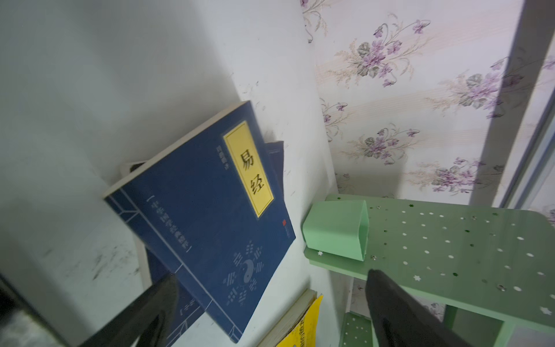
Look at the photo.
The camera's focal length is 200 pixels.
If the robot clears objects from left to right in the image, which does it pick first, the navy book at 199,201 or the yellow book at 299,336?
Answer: the navy book
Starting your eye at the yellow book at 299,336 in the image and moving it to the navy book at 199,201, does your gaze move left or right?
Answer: left
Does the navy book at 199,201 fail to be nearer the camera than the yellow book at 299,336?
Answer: no
